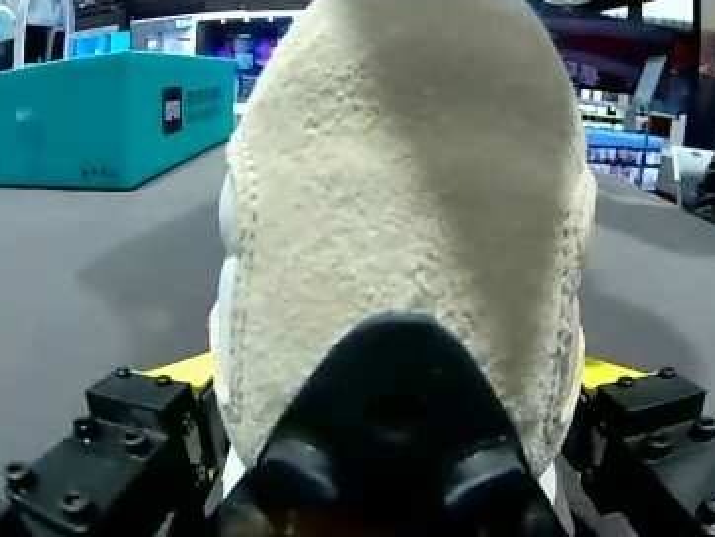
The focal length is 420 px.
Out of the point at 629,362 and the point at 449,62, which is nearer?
the point at 449,62

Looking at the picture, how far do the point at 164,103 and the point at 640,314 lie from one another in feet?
1.613

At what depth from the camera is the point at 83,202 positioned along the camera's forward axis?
342 mm

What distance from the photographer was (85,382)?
139mm

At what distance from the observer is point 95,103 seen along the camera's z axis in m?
0.338

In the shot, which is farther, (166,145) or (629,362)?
(166,145)

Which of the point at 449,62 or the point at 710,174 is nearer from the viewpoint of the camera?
the point at 449,62

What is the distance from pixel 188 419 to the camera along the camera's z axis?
8.2 cm

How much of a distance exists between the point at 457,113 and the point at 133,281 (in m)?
0.218

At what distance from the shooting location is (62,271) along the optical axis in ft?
0.718

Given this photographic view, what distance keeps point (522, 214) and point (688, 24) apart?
564.9 cm

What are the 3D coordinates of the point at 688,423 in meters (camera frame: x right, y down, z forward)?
(0.065, 0.035, 0.061)

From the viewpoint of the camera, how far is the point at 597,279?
0.228 metres

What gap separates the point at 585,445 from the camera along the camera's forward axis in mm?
78

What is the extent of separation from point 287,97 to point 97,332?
0.168m

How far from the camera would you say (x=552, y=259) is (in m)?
0.062

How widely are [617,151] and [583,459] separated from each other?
2709mm

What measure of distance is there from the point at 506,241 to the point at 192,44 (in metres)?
5.783

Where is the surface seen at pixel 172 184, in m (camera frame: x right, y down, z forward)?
(-0.198, -0.081, 0.407)

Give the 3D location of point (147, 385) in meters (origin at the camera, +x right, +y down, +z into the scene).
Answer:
(-0.046, 0.027, 0.081)

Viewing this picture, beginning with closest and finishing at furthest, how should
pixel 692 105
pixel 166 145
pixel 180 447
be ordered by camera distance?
pixel 180 447 < pixel 166 145 < pixel 692 105

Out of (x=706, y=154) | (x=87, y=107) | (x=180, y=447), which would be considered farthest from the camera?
(x=706, y=154)

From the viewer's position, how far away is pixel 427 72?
0.056 meters
